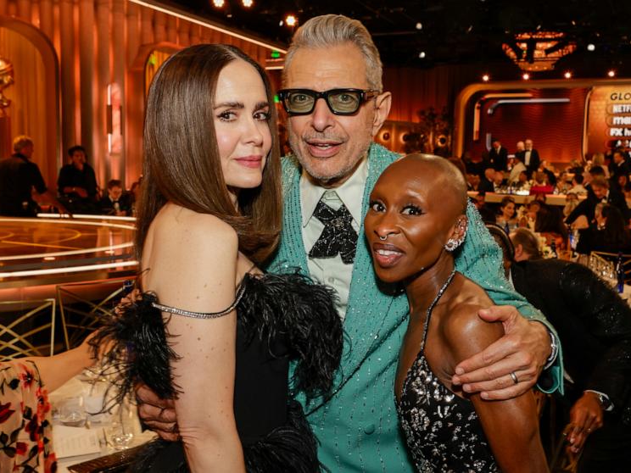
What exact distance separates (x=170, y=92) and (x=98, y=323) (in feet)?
10.2

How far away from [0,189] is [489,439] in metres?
8.72

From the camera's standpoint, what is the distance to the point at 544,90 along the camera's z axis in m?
18.6

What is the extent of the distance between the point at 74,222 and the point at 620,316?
23.5 feet

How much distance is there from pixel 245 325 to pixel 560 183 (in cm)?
1167

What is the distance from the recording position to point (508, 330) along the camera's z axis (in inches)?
51.7

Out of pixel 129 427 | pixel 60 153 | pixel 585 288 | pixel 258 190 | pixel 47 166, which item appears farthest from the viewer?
pixel 47 166

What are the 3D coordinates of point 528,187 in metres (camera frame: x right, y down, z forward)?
(3.84, -0.88, 11.89)

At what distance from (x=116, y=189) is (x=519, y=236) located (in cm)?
795

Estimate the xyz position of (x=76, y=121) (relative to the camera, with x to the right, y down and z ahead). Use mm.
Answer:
(-4424, -2130, 12374)

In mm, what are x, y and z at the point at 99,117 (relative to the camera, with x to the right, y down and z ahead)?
(-4045, -2234, 12509)

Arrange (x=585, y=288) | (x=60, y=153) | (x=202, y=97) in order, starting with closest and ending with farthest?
1. (x=202, y=97)
2. (x=585, y=288)
3. (x=60, y=153)

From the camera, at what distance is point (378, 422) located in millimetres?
1648

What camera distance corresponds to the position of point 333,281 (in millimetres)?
1770

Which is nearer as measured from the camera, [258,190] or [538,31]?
[258,190]

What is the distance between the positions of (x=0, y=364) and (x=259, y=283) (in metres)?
1.06

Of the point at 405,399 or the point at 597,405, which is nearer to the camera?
the point at 405,399

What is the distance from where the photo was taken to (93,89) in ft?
40.7

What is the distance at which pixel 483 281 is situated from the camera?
1.61 metres

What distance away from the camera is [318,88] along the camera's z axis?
1.71 meters

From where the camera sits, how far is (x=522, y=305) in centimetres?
160

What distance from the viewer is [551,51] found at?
11314mm

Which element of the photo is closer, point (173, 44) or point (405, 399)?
point (405, 399)
